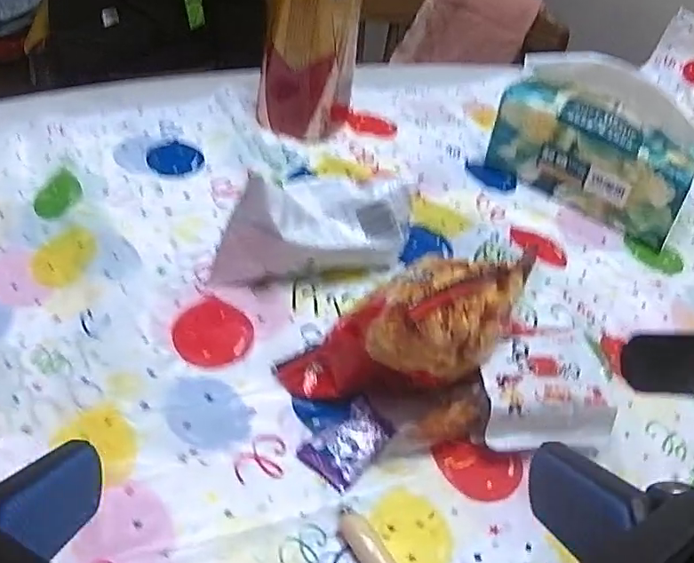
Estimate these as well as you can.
In three-dimensional space, how far apart are the surface at x=490, y=519 and the surface at x=74, y=72 (mm)? Roughly is fine.
1746
depth check: the surface at x=490, y=519 beyond the surface at x=553, y=136?
no
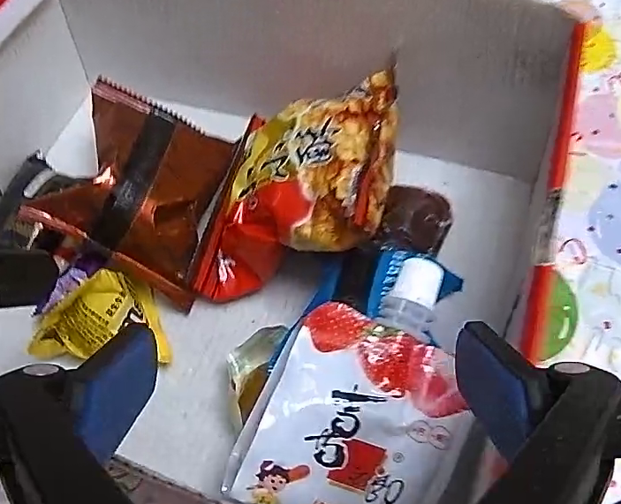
In three-dimensional space, how far apart are the surface at x=95, y=94 and the surface at x=347, y=277 (mm)? Roughly is fine.
160
depth check: the surface at x=95, y=94 beyond the surface at x=275, y=194?
yes
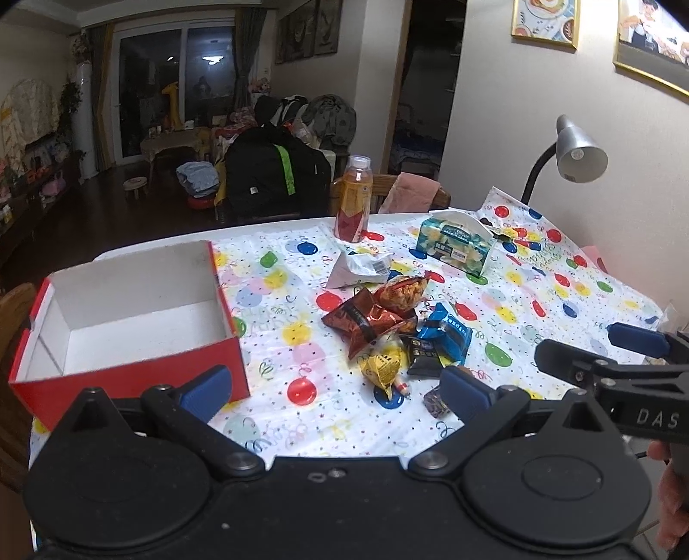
In three-dimensional space, how far apart are the surface at x=256, y=22 and the surface at x=330, y=209 (mm)? Roughly is fine.
3616
depth check: the surface at x=583, y=338 beyond the surface at x=256, y=22?
no
